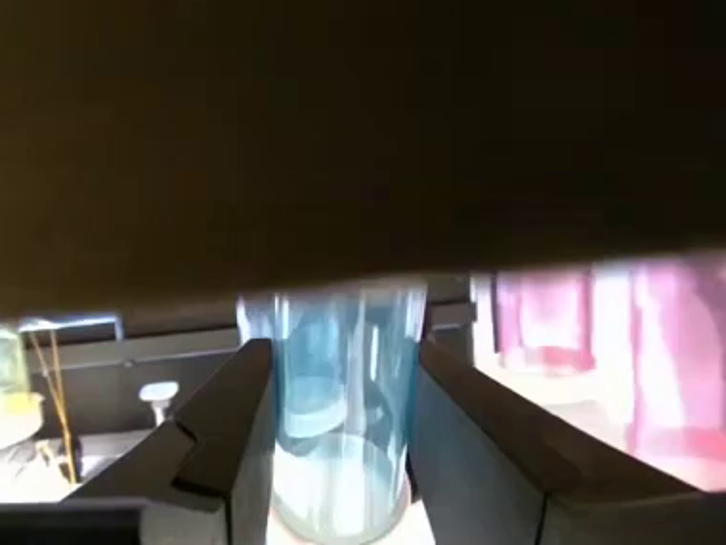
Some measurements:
- Give me the range from the camera to pixel (x=516, y=423). Answer in inches.
= 3.0
- Find the depth of pixel (x=253, y=461). Answer in inches.
= 2.6
- How far is pixel (x=222, y=480) located from pixel (x=10, y=517)? Answer in inches.
= 1.1
- What depth would a depth sensor at the camera report for pixel (x=543, y=377)? Answer in inches.
= 6.5
